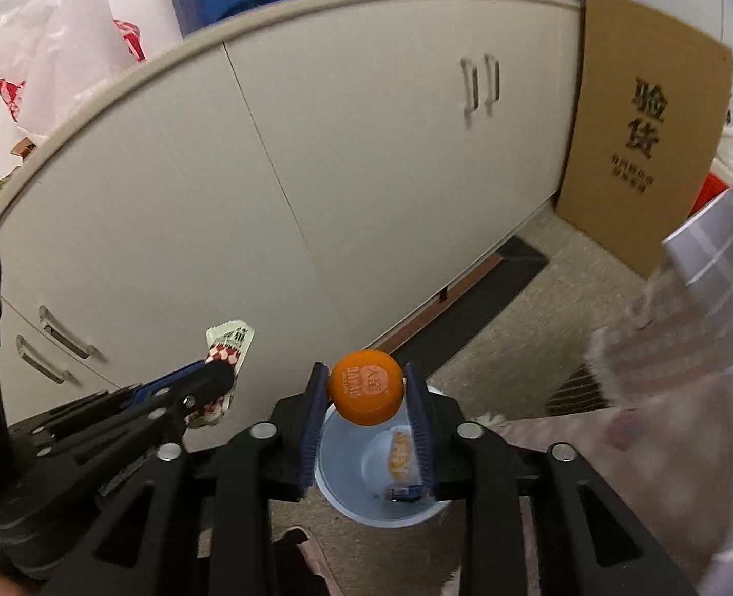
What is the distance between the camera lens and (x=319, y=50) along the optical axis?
0.896ft

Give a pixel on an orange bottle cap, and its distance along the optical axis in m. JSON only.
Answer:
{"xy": [365, 389], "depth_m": 0.117}

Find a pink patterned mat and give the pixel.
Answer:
(663,468)

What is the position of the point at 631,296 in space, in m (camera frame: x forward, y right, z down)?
(0.749, 0.849, 0.000)

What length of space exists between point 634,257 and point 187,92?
120.1 cm

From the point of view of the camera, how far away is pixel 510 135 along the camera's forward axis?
584 millimetres

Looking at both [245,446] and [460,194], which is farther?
[460,194]

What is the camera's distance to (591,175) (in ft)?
2.506

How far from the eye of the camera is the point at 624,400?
24.2cm

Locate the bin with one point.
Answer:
(350, 494)

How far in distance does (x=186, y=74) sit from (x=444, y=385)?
780 millimetres

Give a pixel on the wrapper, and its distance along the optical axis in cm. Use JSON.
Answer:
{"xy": [229, 342], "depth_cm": 17.1}

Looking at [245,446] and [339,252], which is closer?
[245,446]

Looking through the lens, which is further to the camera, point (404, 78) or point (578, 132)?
point (578, 132)

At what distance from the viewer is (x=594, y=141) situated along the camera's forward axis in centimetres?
67.6

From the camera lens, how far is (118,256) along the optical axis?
276 millimetres

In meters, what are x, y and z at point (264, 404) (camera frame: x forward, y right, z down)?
(0.646, -0.225, 0.236)

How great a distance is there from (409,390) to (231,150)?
1.041 ft

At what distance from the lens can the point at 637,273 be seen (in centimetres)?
78.1

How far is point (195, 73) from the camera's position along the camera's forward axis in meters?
0.216

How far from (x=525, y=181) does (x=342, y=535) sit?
1.010 meters
